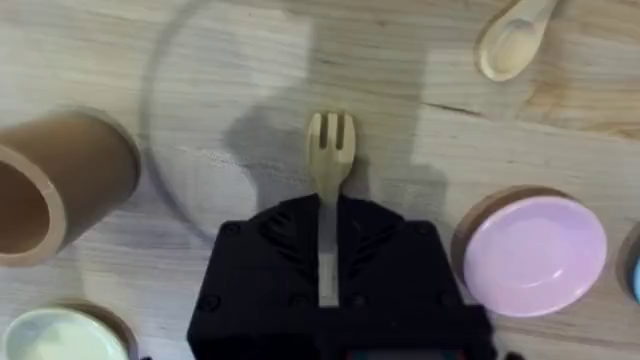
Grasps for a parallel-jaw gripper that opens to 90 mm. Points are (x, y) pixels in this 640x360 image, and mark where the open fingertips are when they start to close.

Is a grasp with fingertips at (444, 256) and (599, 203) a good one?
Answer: Yes

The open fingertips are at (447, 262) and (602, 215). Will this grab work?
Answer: Yes

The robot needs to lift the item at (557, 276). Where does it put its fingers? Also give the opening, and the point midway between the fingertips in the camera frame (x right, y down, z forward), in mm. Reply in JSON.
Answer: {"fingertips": [[464, 295], [592, 202]], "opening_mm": 90, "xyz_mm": [119, 46, 216]}

